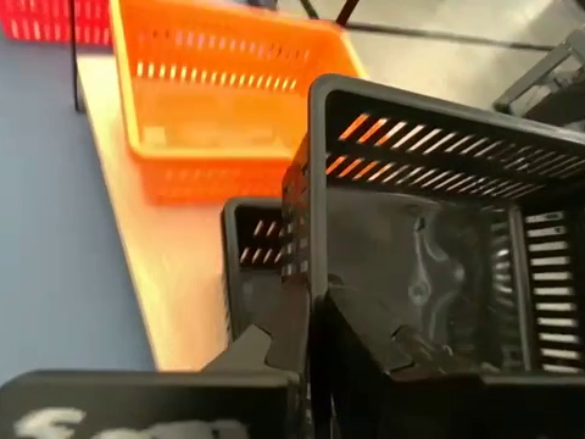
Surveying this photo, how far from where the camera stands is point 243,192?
0.24 meters

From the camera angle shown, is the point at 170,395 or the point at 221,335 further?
the point at 221,335

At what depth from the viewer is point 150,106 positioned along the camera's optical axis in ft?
0.85

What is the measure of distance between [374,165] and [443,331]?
0.08 m

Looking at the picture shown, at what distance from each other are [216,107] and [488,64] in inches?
102.19

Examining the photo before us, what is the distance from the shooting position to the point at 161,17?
0.23 m

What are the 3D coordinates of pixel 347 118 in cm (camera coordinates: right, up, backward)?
(1.8, 3.2, -12.7)

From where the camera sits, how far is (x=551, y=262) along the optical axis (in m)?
0.19

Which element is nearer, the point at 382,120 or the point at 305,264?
the point at 305,264

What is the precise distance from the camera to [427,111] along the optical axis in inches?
5.04

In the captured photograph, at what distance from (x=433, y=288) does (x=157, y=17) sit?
21.4cm

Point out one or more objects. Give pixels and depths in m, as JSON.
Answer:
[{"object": "black basket", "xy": [467, 232], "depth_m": 0.195}]

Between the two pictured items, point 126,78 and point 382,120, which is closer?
point 382,120

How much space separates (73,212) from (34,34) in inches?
5.87

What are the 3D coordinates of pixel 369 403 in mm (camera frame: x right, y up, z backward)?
(13, -30, -66)

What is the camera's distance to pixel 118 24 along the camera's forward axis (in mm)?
199

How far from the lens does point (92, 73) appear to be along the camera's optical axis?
0.25 metres

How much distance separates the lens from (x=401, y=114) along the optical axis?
12.8 cm
